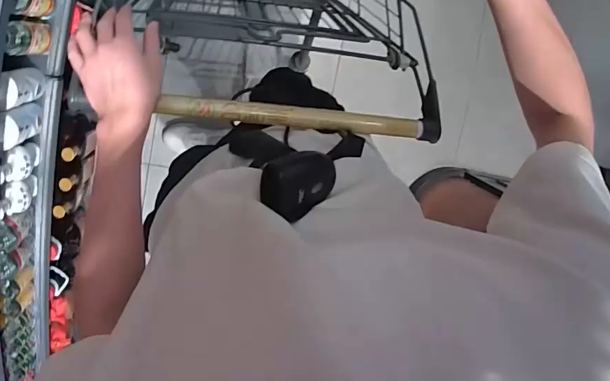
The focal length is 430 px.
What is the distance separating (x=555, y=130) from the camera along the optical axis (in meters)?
0.395

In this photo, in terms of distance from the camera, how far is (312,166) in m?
0.420

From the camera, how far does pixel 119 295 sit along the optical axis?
0.429 metres

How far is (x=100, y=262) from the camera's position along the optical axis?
0.415 m

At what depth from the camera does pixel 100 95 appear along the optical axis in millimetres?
451

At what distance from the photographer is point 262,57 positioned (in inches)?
51.86

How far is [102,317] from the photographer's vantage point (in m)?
0.418

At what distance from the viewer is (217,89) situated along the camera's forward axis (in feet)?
4.693

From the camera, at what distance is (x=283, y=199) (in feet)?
1.279
